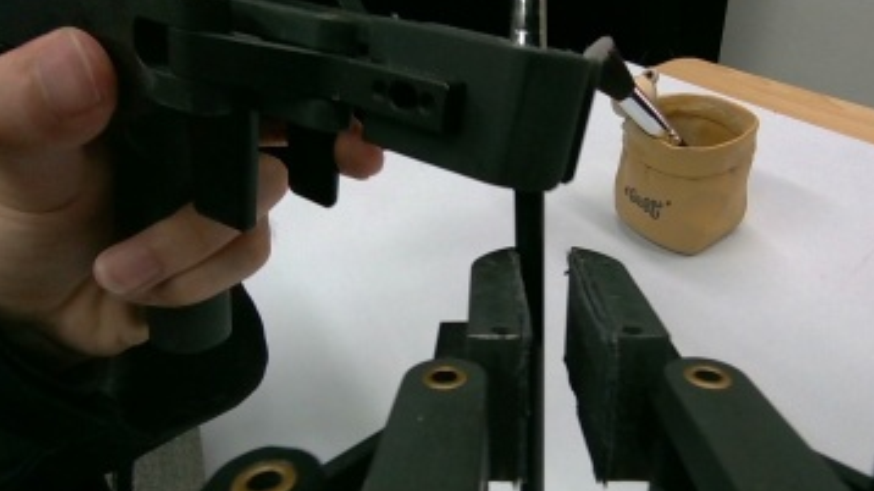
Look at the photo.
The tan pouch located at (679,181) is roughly 3.0 inches across.
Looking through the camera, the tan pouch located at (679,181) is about 12.2 inches away.
